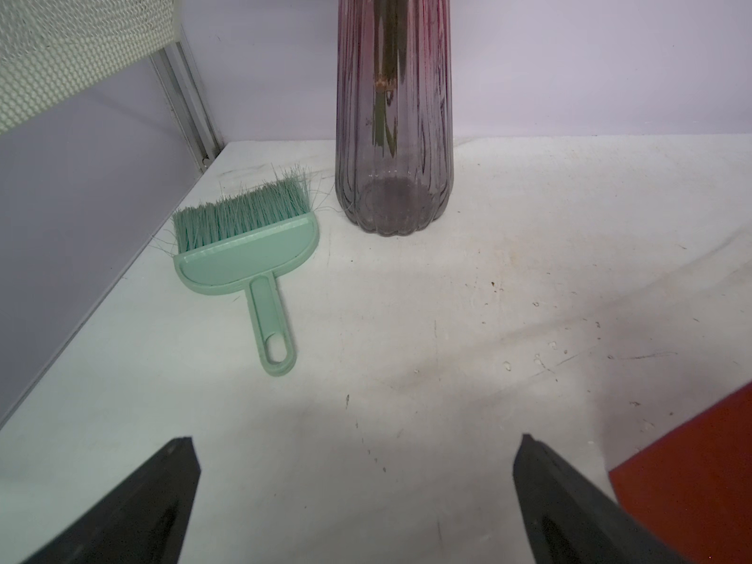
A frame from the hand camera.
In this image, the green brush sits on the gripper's left.
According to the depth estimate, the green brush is 27 cm from the camera.
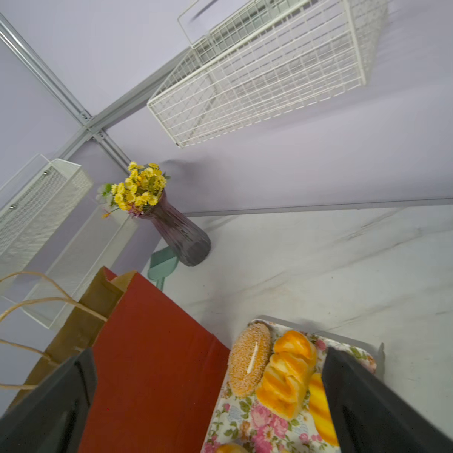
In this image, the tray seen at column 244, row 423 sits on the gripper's right.
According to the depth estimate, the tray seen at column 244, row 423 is 40 cm from the camera.
